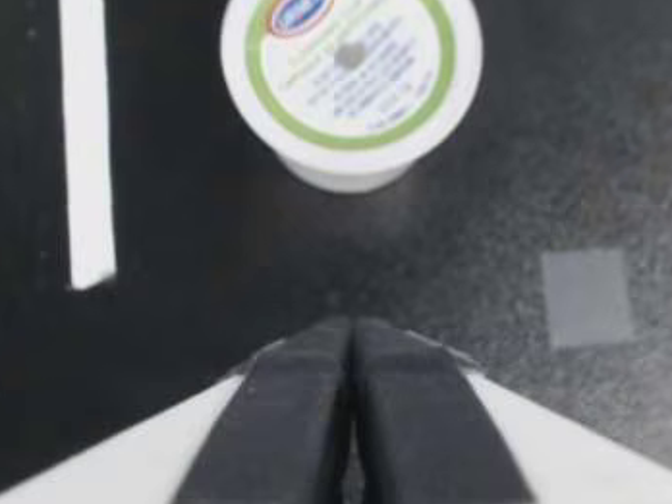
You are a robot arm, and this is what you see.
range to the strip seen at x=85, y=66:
26.6 cm
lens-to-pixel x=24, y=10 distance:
26.8 cm
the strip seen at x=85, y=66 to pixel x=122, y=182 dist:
2.7 cm
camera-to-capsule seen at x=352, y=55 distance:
23.9 cm
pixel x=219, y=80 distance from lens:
26.6 cm
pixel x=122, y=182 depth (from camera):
26.1 cm
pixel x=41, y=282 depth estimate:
25.7 cm
